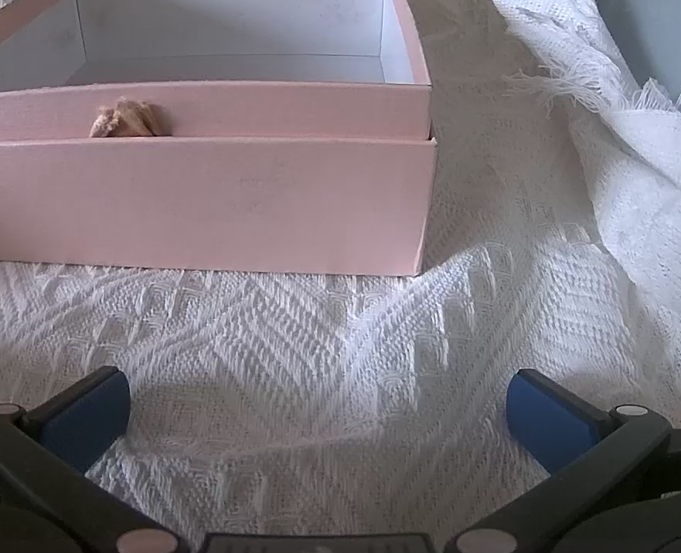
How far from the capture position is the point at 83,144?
15.9 cm

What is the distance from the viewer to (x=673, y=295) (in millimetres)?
151

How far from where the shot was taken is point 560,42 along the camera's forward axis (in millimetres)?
223

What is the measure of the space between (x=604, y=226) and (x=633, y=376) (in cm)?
6.7

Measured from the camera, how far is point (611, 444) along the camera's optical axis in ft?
0.259

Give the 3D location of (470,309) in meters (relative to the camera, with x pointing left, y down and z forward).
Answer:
(-0.040, 0.010, 0.175)

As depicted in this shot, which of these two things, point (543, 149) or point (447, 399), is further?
point (543, 149)

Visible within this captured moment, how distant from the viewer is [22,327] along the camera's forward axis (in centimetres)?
16.6

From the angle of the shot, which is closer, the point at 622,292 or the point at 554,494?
the point at 554,494

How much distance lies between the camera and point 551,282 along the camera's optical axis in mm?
188

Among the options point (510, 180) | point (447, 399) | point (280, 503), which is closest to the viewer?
point (280, 503)

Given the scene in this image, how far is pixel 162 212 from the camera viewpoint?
175 millimetres

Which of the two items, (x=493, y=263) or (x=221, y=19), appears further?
(x=221, y=19)

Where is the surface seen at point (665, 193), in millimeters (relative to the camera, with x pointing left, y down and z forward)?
(-108, -26, 169)

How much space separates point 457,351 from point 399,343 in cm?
1.7

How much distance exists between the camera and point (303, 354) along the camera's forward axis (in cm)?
16.6

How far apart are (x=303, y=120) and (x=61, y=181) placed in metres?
0.080

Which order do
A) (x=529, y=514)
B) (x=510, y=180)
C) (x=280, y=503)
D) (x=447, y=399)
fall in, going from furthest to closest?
(x=510, y=180)
(x=447, y=399)
(x=280, y=503)
(x=529, y=514)

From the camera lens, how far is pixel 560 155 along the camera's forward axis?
24.0cm

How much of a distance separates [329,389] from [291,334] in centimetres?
2.4

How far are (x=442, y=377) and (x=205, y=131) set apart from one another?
96 mm

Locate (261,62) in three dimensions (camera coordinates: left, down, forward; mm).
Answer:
(46, -126, 321)

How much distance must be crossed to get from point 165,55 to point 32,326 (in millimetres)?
221
